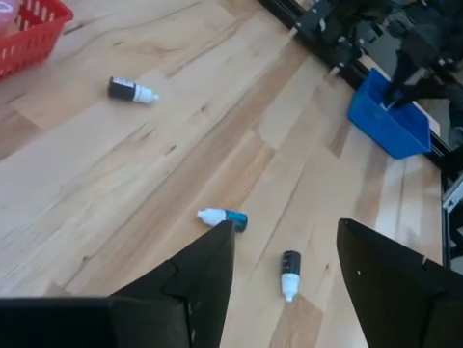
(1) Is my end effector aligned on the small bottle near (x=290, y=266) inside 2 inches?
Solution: No.
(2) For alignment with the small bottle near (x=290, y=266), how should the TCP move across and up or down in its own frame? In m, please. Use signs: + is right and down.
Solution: 0.019, 0.135
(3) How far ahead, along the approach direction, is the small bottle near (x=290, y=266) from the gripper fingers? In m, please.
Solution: 0.167
